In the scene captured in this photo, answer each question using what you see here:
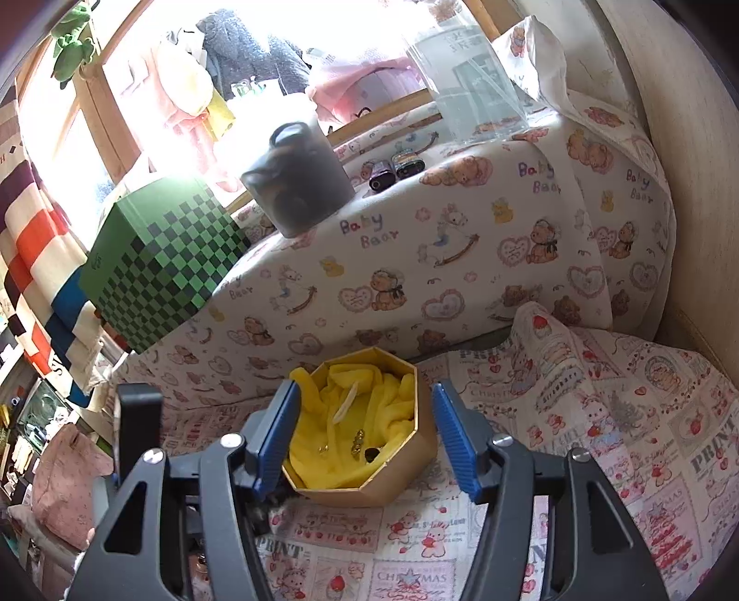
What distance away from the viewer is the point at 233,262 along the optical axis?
280mm

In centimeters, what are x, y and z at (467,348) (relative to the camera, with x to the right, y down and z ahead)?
(8.6, 3.1, 23.4)

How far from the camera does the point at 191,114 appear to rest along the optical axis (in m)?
0.44

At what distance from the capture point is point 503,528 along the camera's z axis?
0.04 m

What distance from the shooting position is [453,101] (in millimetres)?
171

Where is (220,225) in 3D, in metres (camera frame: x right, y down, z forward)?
(-0.164, -0.097, 0.274)

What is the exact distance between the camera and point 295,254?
0.673 feet

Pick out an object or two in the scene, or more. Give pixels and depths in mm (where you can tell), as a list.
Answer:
- clear bag (471, 93)
- dark jar (300, 180): 194 mm
- green checkered box (157, 273): 194 mm
- wall panel (670, 139)

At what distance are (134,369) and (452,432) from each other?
490 mm

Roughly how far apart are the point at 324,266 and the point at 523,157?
0.16 m

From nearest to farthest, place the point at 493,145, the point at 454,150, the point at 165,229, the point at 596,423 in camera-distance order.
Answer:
the point at 596,423 < the point at 493,145 < the point at 454,150 < the point at 165,229

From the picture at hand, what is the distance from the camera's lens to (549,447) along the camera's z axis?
0.419 ft

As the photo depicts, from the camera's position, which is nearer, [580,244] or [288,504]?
[580,244]

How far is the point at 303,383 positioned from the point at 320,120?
31.6cm

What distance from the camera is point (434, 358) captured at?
0.24 meters

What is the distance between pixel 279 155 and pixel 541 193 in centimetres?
18.9

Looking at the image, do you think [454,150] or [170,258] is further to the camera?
[170,258]

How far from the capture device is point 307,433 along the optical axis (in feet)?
0.69
